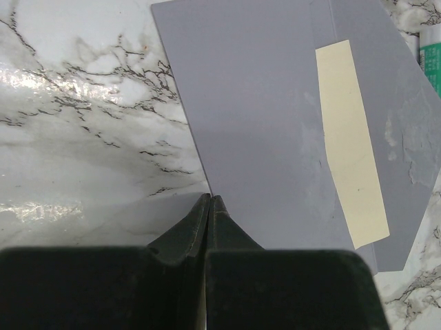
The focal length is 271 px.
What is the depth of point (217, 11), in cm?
14.1
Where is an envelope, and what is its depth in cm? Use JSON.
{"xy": [255, 125], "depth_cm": 15.9}
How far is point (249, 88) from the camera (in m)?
0.154
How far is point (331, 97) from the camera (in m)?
0.176
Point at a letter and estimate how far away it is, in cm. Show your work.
Pixel: (347, 144)
Edge pixels: (327, 45), (368, 243)
Size in pixels = √((368 − 327)² + (243 − 45)²) = 202 px
True size ≈ 14.9 cm
Depth = focal length × true size ÷ size in pixels = 271 × 14.9 ÷ 202 = 20.0 cm
